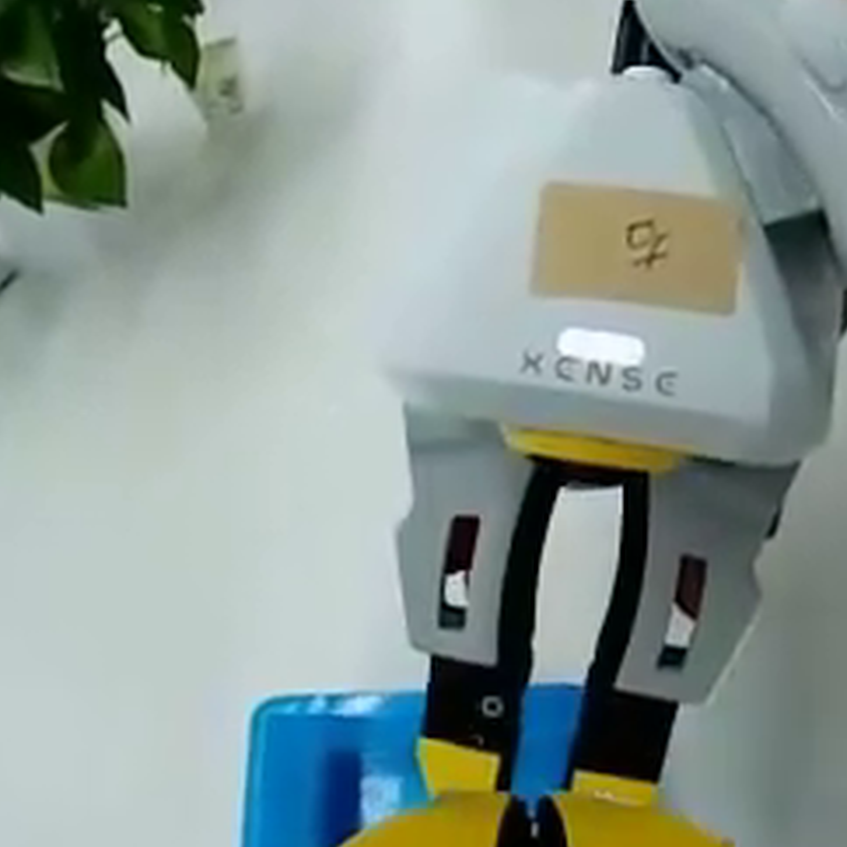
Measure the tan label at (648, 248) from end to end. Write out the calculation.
Real size ~ 2.6 cm
Opposite edges: (536, 236), (741, 259)
Size in pixels = sqrt((741 - 536)**2 + (259 - 236)**2) = 206 px
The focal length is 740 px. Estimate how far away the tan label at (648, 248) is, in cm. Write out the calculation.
Distance from the camera = focal length * real size / size in pixels = 740 * 2.6 / 206 = 9.3 cm
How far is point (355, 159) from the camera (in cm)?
55.0
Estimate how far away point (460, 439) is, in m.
0.16
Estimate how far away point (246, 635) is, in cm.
31.4
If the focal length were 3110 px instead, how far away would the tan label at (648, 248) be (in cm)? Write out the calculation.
Distance from the camera = focal length * real size / size in pixels = 3110 * 2.6 / 206 = 39.3 cm
